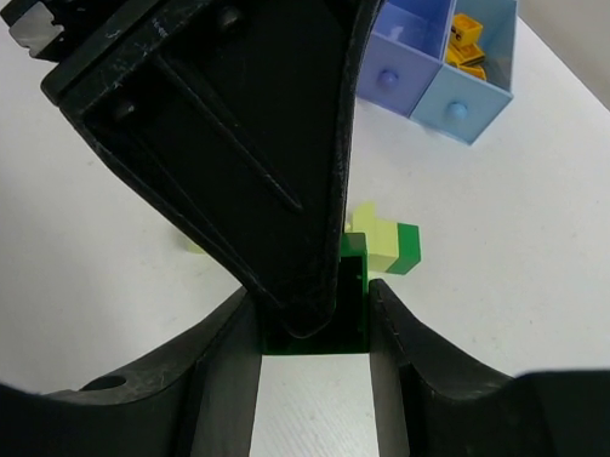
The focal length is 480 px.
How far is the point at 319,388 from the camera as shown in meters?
0.340

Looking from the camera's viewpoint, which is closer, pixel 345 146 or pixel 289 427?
pixel 345 146

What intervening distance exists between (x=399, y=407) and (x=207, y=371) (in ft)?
0.107

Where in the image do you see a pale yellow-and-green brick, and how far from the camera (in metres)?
[382, 240], 0.374 metres

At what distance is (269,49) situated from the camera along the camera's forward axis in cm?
10.5

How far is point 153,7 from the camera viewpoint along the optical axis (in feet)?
0.312

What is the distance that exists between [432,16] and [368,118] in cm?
18.4

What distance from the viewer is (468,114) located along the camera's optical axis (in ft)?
1.508

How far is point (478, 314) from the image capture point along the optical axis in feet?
1.312

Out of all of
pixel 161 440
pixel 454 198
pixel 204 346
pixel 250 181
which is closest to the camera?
pixel 161 440

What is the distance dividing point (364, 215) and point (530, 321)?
180 mm

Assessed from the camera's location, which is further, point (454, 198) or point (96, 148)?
point (454, 198)

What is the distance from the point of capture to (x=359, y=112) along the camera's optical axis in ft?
1.558

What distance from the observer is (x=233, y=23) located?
0.101 metres

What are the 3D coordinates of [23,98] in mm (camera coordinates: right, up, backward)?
(-223, 103, -390)

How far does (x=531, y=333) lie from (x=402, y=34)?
35.5cm

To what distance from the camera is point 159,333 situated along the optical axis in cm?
33.2

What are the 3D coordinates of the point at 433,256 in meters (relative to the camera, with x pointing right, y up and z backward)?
(0.113, -0.025, -0.416)
